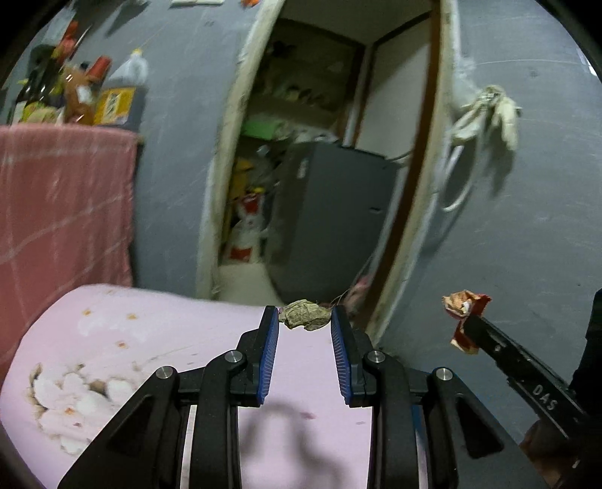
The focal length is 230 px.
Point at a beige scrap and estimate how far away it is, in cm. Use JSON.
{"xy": [300, 313], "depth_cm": 11.4}
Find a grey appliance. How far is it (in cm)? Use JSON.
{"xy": [333, 194], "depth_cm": 103.8}
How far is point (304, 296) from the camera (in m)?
1.24
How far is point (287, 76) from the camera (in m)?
1.49
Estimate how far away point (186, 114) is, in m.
0.46
